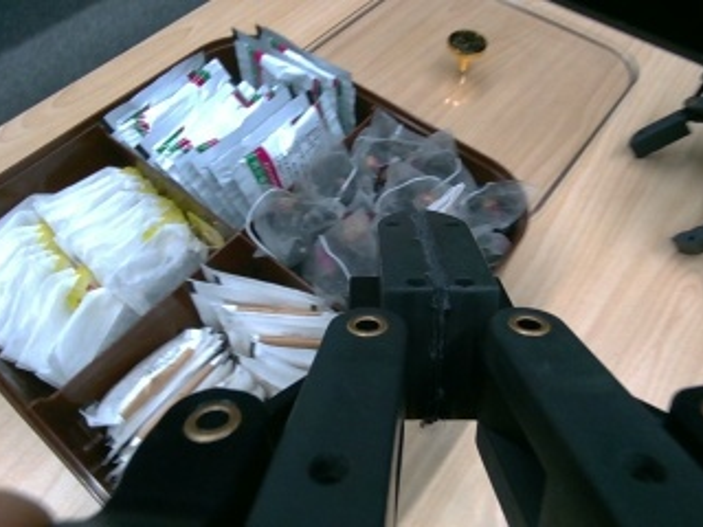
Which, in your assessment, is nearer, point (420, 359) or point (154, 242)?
point (420, 359)

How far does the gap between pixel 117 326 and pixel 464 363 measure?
0.237 m

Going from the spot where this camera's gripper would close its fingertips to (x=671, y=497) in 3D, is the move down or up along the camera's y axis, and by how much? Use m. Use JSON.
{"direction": "down", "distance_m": 0.021}

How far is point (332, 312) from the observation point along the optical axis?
23.9 cm

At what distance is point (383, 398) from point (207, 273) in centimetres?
21.1

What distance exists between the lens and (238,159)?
0.284 m

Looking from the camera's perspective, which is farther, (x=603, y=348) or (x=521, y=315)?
(x=603, y=348)

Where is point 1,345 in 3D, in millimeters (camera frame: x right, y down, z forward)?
(-177, 42, 253)

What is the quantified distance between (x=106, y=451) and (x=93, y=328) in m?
0.072

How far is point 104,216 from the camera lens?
29.3 centimetres

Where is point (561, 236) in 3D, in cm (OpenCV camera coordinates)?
(14.9, -1.9, 32.8)

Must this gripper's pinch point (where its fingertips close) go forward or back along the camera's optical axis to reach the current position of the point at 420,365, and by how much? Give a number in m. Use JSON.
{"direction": "back", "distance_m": 0.021}

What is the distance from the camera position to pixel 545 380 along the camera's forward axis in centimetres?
6.4

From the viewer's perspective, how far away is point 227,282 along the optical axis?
25.3cm

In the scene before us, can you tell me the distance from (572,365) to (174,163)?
0.281 m

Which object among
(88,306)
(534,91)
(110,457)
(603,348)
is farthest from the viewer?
(534,91)

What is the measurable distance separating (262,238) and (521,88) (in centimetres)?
27.8

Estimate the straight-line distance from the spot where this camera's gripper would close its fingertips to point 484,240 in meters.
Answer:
0.154

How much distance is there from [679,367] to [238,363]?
26.0 cm

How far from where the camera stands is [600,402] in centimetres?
5.9

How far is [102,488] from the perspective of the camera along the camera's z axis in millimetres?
201

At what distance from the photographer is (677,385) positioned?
27.2 cm

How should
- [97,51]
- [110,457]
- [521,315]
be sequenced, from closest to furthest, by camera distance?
[521,315], [110,457], [97,51]

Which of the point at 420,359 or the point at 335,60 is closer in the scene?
the point at 420,359

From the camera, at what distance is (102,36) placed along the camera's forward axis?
147.9 centimetres

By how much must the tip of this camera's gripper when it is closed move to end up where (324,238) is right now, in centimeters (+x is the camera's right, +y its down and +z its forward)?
(-3.2, -1.5, 13.9)

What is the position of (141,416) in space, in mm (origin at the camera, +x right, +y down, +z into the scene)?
(-95, 69, 223)
